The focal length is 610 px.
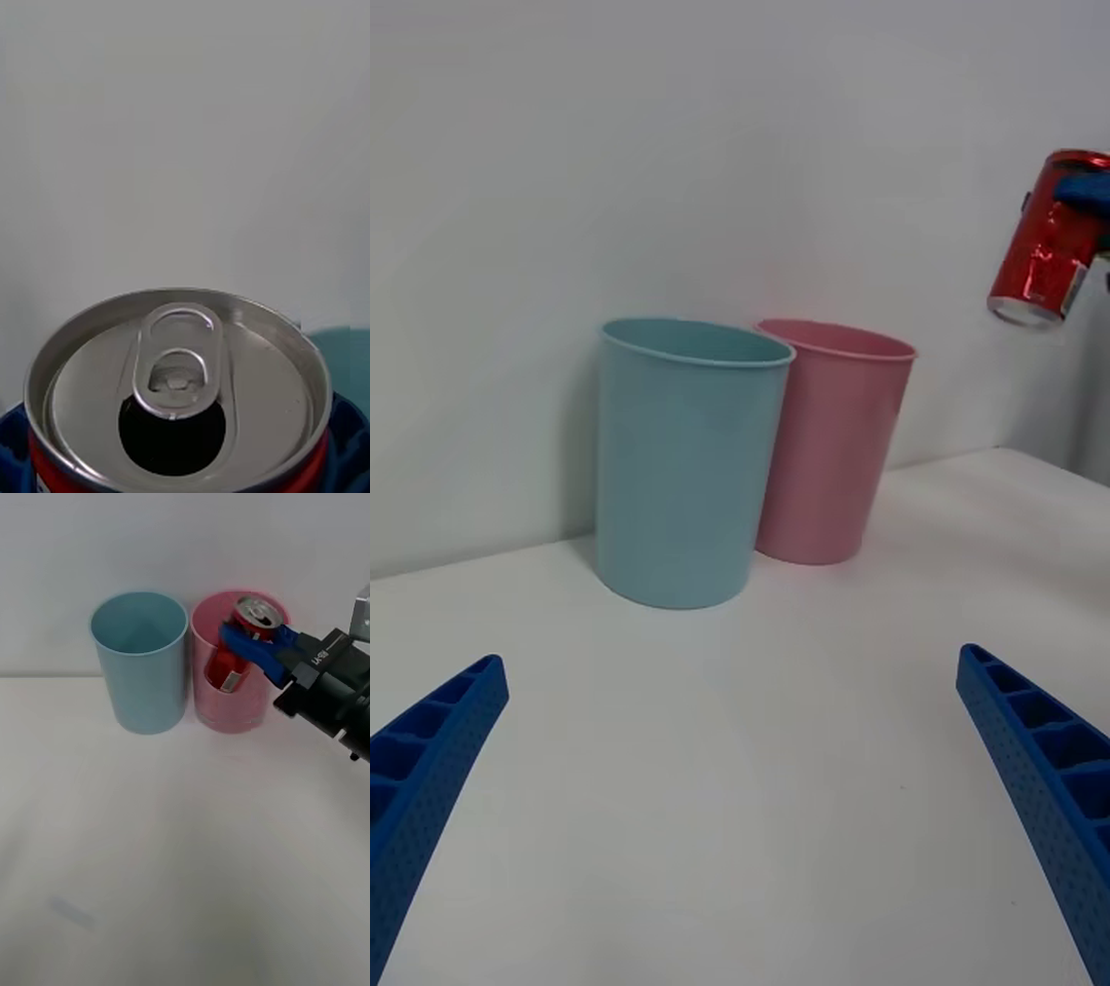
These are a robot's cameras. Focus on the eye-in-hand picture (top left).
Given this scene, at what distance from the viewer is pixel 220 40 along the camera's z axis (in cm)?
46.6

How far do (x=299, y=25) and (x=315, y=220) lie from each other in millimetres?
144

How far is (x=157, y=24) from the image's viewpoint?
0.517 metres

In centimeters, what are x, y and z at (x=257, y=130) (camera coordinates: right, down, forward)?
(5.6, -9.2, 47.1)

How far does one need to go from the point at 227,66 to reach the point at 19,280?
70.6 cm

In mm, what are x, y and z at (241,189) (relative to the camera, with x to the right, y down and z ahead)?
(48, -49, 513)

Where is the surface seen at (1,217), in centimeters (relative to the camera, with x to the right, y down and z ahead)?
(-31.3, -5.0, 101.9)

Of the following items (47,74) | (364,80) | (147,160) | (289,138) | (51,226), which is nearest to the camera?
(364,80)

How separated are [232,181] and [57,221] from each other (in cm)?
38.9

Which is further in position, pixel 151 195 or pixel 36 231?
pixel 36 231

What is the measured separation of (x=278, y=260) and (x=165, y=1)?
0.782 feet

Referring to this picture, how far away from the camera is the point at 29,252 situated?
966mm

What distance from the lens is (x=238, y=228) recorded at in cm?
53.5

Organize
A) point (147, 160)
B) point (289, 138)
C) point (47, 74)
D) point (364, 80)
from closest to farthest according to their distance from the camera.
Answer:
1. point (364, 80)
2. point (289, 138)
3. point (147, 160)
4. point (47, 74)

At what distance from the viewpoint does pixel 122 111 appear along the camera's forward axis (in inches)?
23.98

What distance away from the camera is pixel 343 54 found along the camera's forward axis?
386 mm

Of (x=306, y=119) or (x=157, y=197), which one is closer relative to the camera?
(x=306, y=119)

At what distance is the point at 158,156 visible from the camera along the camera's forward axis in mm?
589

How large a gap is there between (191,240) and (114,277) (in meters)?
0.192

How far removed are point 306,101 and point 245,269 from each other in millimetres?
179

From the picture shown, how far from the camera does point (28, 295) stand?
1.049 metres

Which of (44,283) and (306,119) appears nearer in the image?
(306,119)

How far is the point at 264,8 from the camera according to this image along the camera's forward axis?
42.0cm
